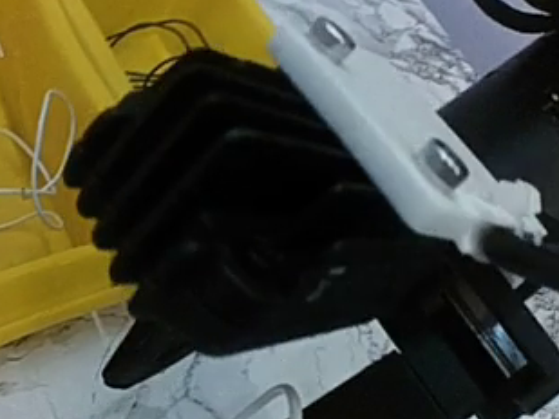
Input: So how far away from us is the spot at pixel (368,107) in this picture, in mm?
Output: Roughly 88 millimeters
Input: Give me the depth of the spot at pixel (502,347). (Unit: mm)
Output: Roughly 129 millimeters
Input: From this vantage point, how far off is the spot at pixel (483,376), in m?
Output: Roughly 0.131 meters
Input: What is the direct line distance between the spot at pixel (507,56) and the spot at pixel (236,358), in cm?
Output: Roughly 49.2 centimeters
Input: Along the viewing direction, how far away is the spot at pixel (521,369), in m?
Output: Roughly 0.127 meters
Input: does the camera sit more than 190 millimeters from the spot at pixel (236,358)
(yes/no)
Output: Yes
